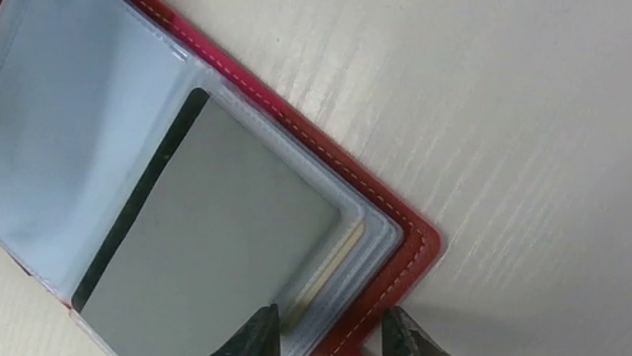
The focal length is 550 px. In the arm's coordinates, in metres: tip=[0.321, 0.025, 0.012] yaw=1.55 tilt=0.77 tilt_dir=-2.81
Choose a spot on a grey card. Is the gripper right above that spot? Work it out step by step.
Grey card: at (206, 240)
Where the gripper would land: (331, 316)
Gap right in the picture ~ -0.036 m
Gap up in the picture ~ 0.020 m
Picture right, in the arm's axes = (cos(yaw), sin(yaw)) = (cos(1.55), sin(1.55)) = (0.021, 1.000)
Picture up, in the arm's axes = (-sin(yaw), cos(yaw)) = (-1.000, 0.021)
Move = gap right * picture right + gap up * picture up = -0.036 * (0.021, 1.000) + 0.020 * (-1.000, 0.021) = (-0.021, -0.036) m
New position = tip + move = (0.321, 0.025) + (-0.021, -0.036) = (0.300, -0.011) m
Length of the move = sqrt((-0.021)**2 + (-0.036)**2) = 0.042 m
Lined up (within 0.02 m)? 0.042 >= 0.02, so no
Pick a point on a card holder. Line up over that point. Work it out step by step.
Card holder: at (397, 233)
Where the gripper would land: (331, 316)
Gap right in the picture ~ 0.018 m
Gap up in the picture ~ 0.023 m
Picture right, in the arm's axes = (cos(yaw), sin(yaw)) = (cos(1.55), sin(1.55)) = (0.021, 1.000)
Picture up, in the arm's axes = (-sin(yaw), cos(yaw)) = (-1.000, 0.021)
Move = gap right * picture right + gap up * picture up = 0.018 * (0.021, 1.000) + 0.023 * (-1.000, 0.021) = (-0.023, 0.018) m
New position = tip + move = (0.321, 0.025) + (-0.023, 0.018) = (0.298, 0.043) m
Length of the move = sqrt((-0.023)**2 + 0.018**2) = 0.029 m
Lined up already (within 0.02 m)? 0.029 >= 0.02, so no
